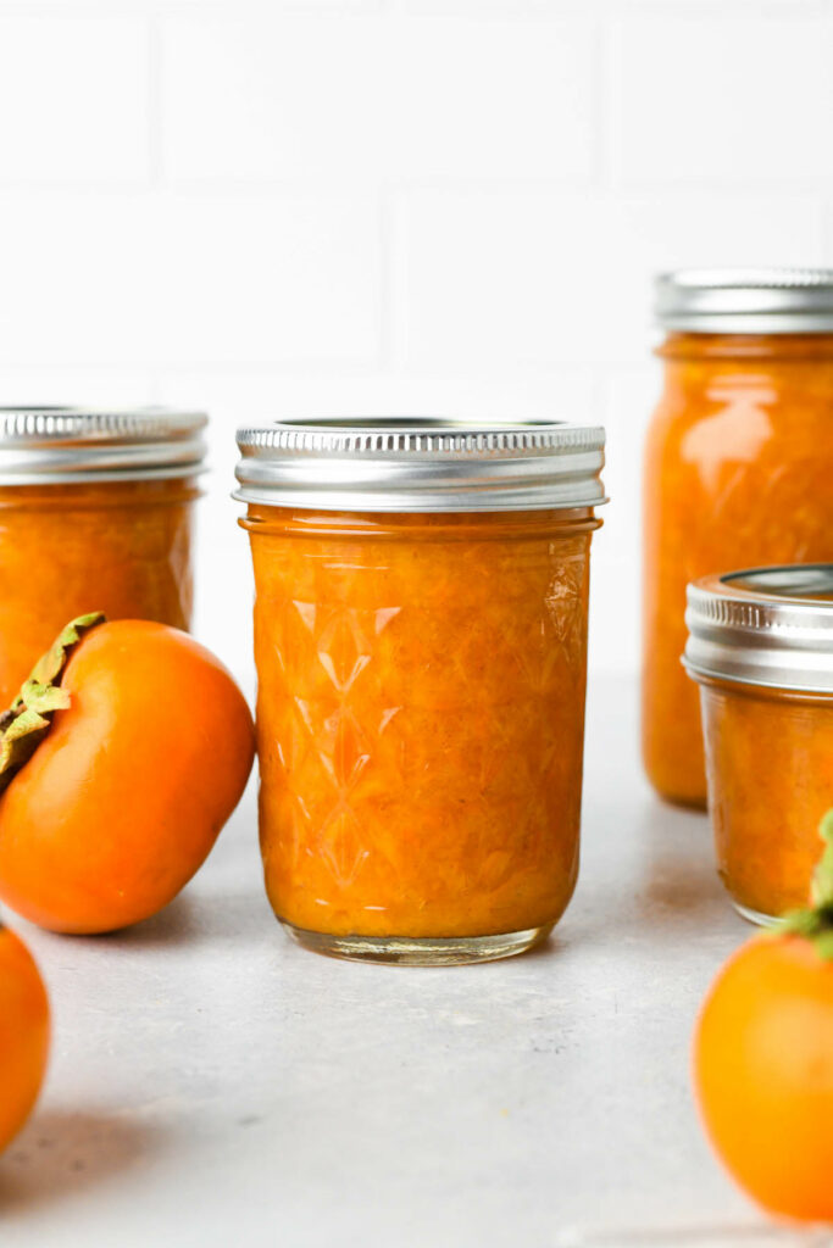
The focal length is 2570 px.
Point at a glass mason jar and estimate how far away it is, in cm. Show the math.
Pixel: (420, 678)
Edge pixels: (420, 423), (420, 963)
Span in pixels = 963 − 423 = 540 px
Real span ≈ 10.7 cm
Distance from the camera = focal length × real span ÷ span in pixels = 2570 × 10.7 ÷ 540 = 50.9 cm
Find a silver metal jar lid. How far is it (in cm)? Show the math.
Pixel: (420, 464)
Edge pixels: (238, 464), (603, 464)
Span in pixels = 603 − 238 = 365 px
Real span ≈ 7.1 cm
Distance from the camera = focal length × real span ÷ span in pixels = 2570 × 7.1 ÷ 365 = 50.0 cm
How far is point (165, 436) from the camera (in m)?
0.588
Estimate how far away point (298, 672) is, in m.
0.519
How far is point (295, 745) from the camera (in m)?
0.523
